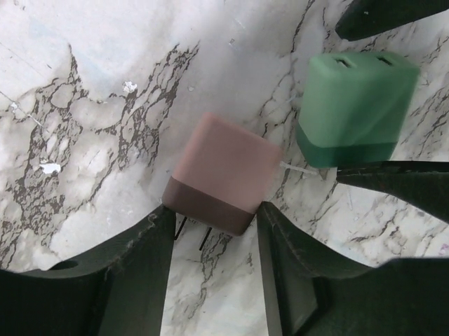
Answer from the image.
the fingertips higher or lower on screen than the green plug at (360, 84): lower
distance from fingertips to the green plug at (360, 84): 0.084 m
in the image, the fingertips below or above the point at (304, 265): above
